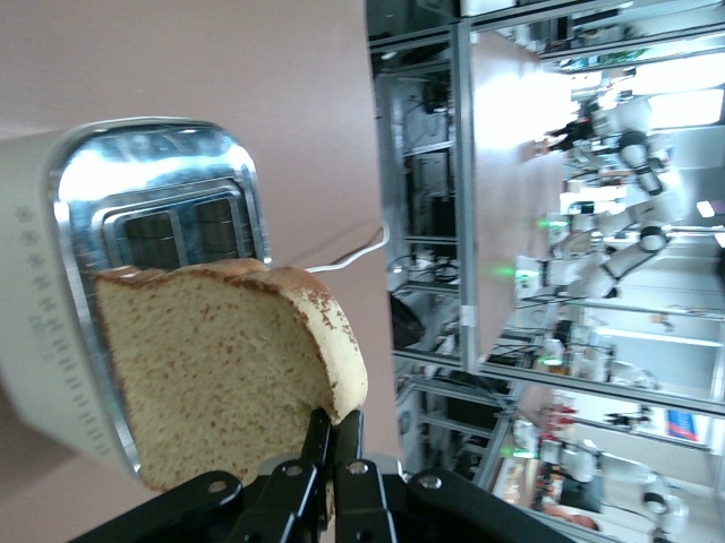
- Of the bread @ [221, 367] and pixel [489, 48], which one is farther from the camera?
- Pixel [489, 48].
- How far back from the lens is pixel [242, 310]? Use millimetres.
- 157 millimetres.
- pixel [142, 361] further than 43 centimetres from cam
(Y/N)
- N.
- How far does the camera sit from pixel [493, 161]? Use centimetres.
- 160.5 centimetres.
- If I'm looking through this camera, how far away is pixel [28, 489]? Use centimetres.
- 37.8 centimetres.
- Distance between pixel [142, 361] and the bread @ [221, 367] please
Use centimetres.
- 5.2 centimetres.
